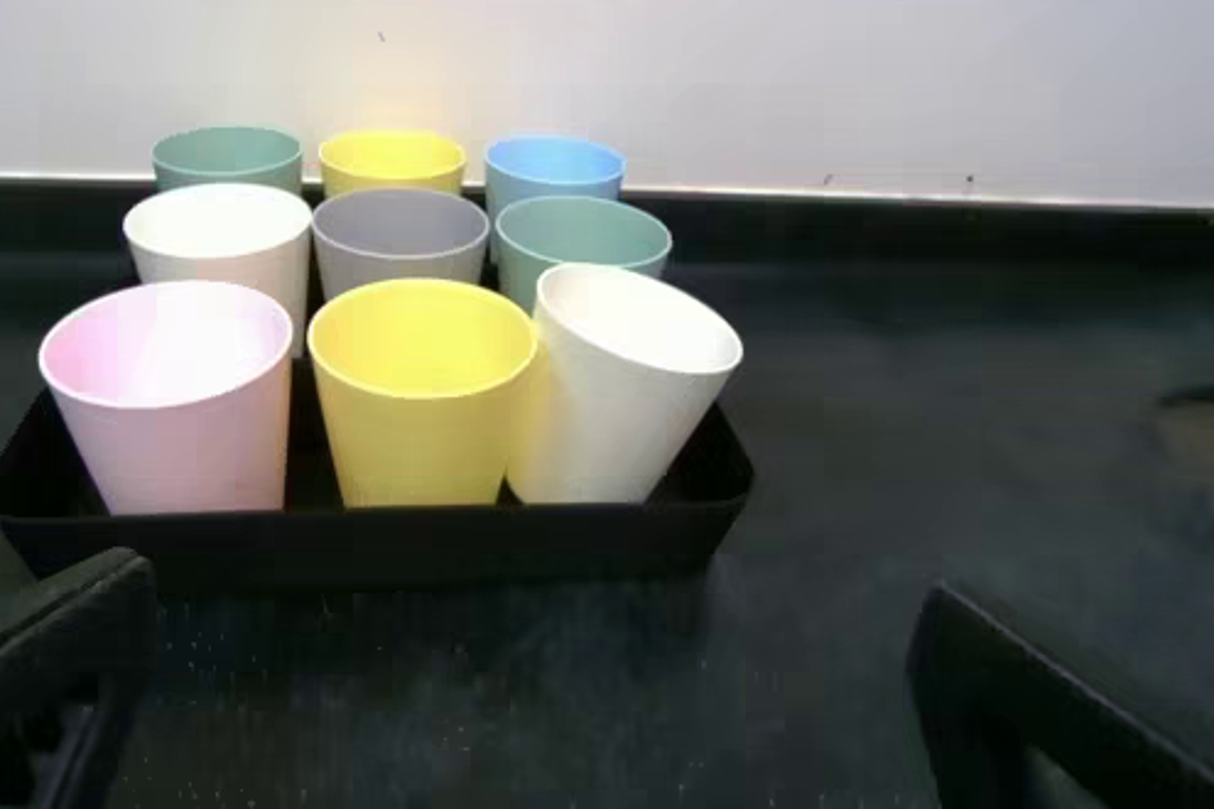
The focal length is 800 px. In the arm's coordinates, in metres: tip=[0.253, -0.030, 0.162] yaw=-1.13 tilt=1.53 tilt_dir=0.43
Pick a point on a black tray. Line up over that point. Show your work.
Black tray: at (369, 535)
Where the gripper would land: below the picture
Offset right in the picture: about -0.041 m
Offset up in the picture: about 0.132 m
Picture right, in the arm's axes = (cos(yaw), sin(yaw)) = (cos(-1.13), sin(-1.13)) = (0.427, -0.904)
Picture up, in the arm's axes = (-sin(yaw), cos(yaw)) = (0.904, 0.427)
Move = offset right * picture right + offset up * picture up = -0.041 * (0.427, -0.904) + 0.132 * (0.904, 0.427) = (0.102, 0.093) m
Target = tip + move = (0.253, -0.030) + (0.102, 0.093) = (0.355, 0.063) m
Distance to move = sqrt(0.102^2 + 0.093^2) = 0.138 m
Lined up before moving (within 0.02 m)? 0.138 >= 0.02, so no
